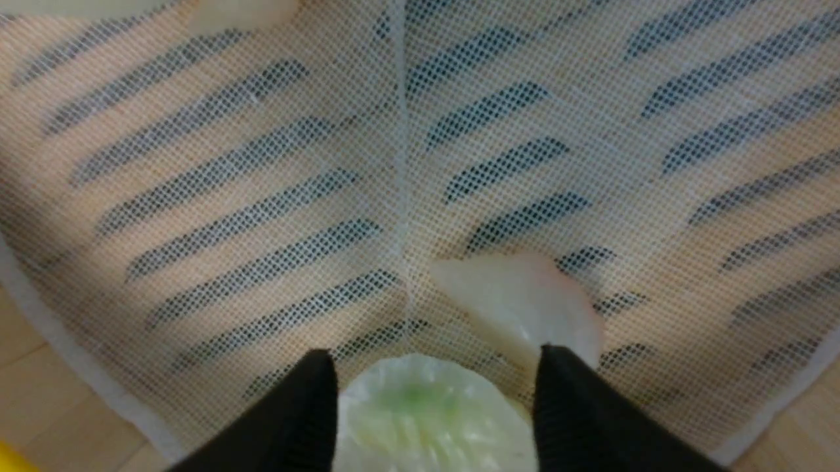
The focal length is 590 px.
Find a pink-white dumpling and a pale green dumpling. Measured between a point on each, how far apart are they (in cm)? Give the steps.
Pink-white dumpling: at (518, 308), depth ≈ 13.3 cm
Pale green dumpling: at (430, 419), depth ≈ 13.6 cm
Gap in the image plane ≈ 3.2 cm
Depth gap = 13.6 - 13.3 = 0.3 cm
Total distance = sqrt(gap in the image plane^2 + depth gap^2) = sqrt(3.2^2 + 0.3^2) = 3.2 cm
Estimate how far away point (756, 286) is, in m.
0.13
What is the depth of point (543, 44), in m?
0.12
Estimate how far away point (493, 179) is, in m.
0.13
